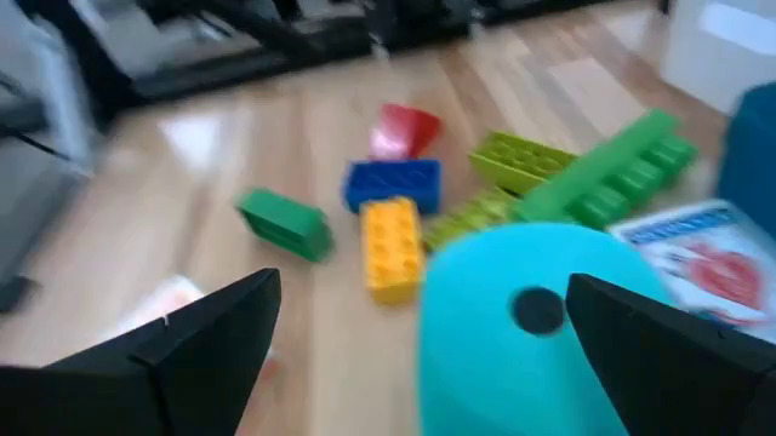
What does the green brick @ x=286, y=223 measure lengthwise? Best guess, 6.8 centimeters.
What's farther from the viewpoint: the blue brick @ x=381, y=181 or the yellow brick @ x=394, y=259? That would be the blue brick.
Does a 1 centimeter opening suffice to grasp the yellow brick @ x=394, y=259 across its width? No.
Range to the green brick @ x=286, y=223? Looks like 24.3 centimeters.
